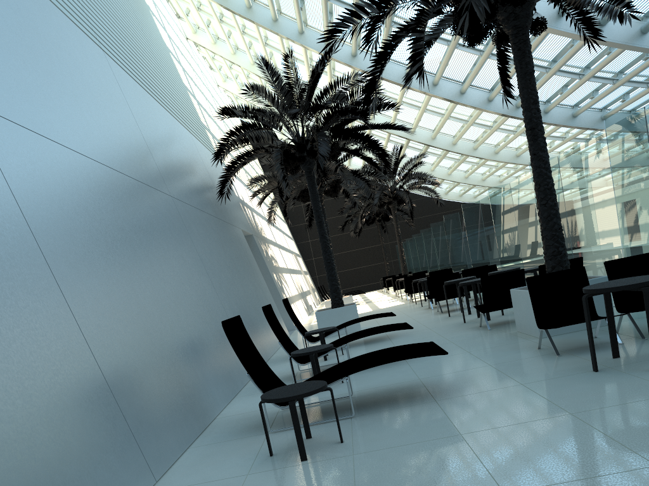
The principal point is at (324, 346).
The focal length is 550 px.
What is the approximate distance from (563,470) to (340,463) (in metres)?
1.54

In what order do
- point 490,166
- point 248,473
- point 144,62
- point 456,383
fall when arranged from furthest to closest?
point 490,166 → point 144,62 → point 456,383 → point 248,473

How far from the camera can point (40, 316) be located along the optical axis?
3.91 meters

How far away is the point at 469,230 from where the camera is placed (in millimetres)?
15495

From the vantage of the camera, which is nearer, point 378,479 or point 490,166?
point 378,479

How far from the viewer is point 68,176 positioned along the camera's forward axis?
17.8 feet

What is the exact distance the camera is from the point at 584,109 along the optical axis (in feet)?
57.9

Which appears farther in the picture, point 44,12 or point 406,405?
point 44,12

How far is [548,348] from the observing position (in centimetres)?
658

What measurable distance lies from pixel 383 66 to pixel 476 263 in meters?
8.34

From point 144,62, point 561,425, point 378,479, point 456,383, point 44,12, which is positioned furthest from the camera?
point 144,62

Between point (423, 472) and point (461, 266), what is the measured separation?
15763mm

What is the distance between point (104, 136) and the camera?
7063mm

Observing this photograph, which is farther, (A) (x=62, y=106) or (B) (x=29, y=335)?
(A) (x=62, y=106)

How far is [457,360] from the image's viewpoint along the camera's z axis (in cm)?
705

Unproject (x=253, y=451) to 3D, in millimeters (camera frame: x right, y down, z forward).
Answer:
(-617, 926, 4826)

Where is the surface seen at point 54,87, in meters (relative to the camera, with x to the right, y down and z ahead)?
(-2.98, -2.85, 6.09)

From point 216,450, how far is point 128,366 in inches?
43.5

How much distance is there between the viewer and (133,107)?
9262mm

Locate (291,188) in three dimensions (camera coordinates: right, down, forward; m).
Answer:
(-1.02, -4.92, 17.25)

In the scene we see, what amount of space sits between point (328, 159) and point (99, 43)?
5.76m

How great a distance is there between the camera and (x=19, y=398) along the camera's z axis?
3.31m

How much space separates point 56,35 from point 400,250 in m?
20.7
